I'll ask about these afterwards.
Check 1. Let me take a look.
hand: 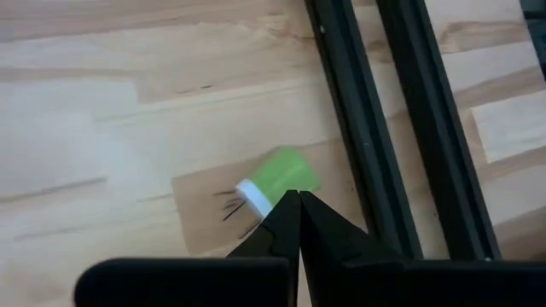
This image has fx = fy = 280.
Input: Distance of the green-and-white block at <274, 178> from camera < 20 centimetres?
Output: Yes
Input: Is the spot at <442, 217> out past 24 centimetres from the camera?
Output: No
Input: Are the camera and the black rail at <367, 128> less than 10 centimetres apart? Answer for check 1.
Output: No
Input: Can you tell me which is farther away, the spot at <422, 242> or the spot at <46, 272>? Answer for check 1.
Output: When the spot at <422, 242> and the spot at <46, 272> are compared by camera distance, the farther is the spot at <422, 242>.
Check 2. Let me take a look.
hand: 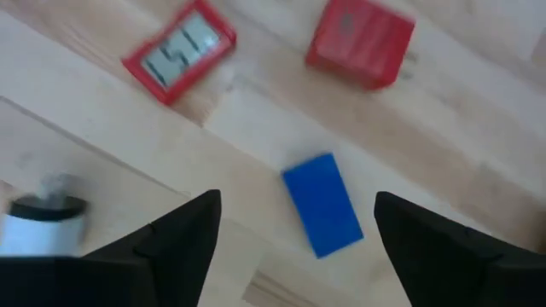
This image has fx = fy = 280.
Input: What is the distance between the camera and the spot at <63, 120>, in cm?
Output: The spot at <63, 120> has a depth from the camera of 16.4 centimetres.
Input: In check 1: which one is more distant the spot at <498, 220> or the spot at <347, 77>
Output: Measured from the camera, the farther of the spot at <498, 220> and the spot at <347, 77> is the spot at <498, 220>.
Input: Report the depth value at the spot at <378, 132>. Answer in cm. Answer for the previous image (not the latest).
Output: Along the camera's viewing axis, the spot at <378, 132> is 16.4 centimetres out.
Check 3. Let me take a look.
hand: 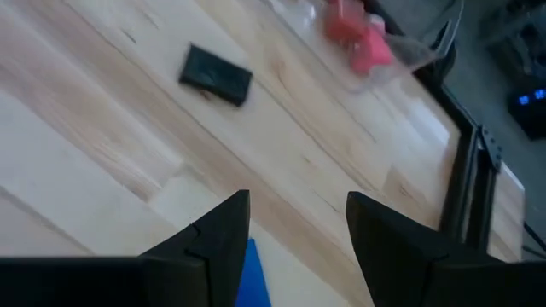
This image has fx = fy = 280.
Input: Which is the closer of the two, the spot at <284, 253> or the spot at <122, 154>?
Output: Measured from the camera, the closer of the spot at <284, 253> and the spot at <122, 154> is the spot at <122, 154>.
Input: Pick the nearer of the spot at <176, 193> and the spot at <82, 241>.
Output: When the spot at <176, 193> and the spot at <82, 241> are compared by distance to the camera, the closer is the spot at <82, 241>.
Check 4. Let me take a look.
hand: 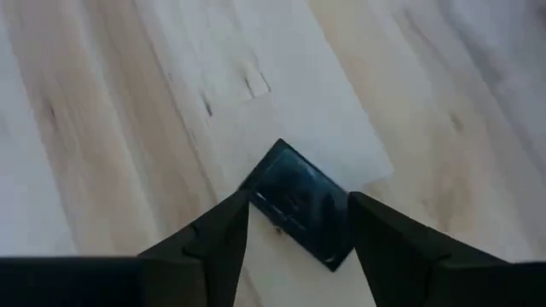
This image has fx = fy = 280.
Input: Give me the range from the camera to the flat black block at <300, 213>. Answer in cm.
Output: The picture puts the flat black block at <300, 213> at a depth of 13.4 centimetres.
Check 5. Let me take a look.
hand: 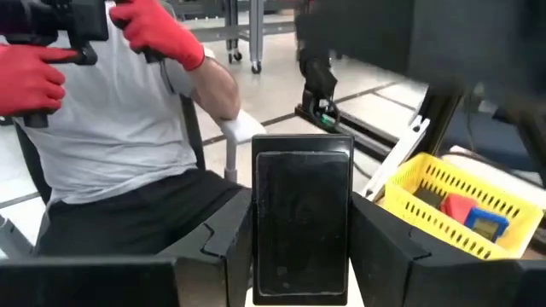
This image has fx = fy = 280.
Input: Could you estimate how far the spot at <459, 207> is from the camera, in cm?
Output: From the lens, the spot at <459, 207> is about 34.5 centimetres away.
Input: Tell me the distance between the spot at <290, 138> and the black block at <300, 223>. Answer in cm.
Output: The black block at <300, 223> lies at a distance from the spot at <290, 138> of about 2.9 centimetres.
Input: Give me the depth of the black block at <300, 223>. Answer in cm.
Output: The depth of the black block at <300, 223> is 9.3 centimetres.
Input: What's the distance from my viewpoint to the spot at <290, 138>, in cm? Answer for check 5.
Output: The picture puts the spot at <290, 138> at a depth of 9.2 centimetres.
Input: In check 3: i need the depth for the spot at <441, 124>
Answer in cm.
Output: The picture puts the spot at <441, 124> at a depth of 42.7 centimetres.
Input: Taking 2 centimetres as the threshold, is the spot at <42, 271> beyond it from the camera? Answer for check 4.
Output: Yes
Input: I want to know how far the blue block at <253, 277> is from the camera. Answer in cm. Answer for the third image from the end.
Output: From the lens, the blue block at <253, 277> is about 20.8 centimetres away.
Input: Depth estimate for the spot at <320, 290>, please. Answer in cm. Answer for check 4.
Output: The z-distance from the camera to the spot at <320, 290> is 14.3 centimetres.
